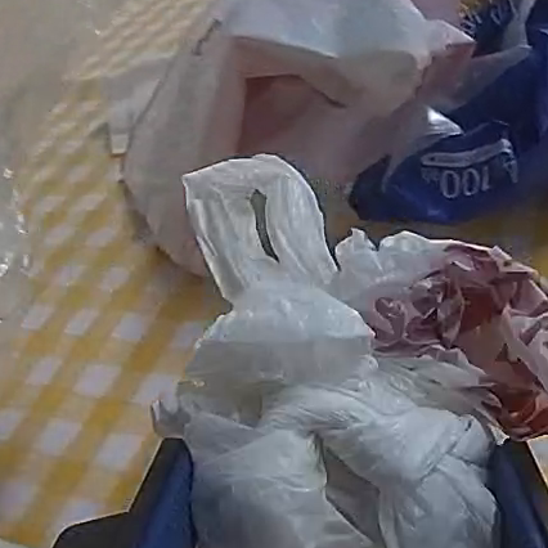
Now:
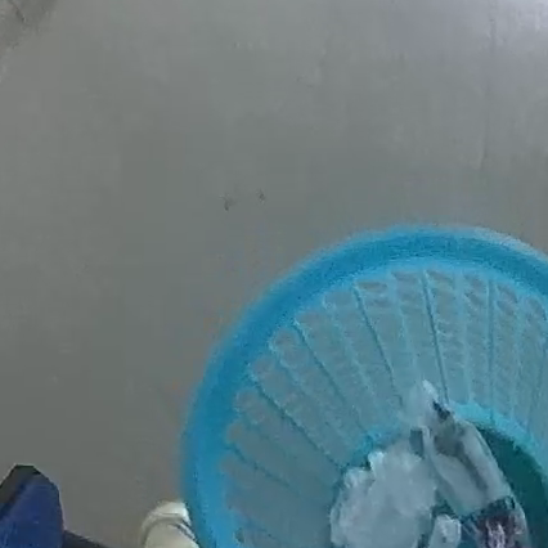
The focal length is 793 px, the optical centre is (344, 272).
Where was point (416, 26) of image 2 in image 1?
hidden
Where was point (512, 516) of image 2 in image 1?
out of view
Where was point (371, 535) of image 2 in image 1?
out of view
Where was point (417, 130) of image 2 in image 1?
out of view
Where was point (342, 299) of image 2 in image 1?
out of view
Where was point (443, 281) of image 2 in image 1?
out of view
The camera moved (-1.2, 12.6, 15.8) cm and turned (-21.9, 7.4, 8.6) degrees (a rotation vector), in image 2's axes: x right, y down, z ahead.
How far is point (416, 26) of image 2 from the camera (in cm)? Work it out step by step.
In image 1: hidden, so can't triangulate
Depth ≈ 91.4 cm
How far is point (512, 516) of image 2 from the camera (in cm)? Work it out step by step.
In image 1: out of view, so can't triangulate
Depth ≈ 59.8 cm
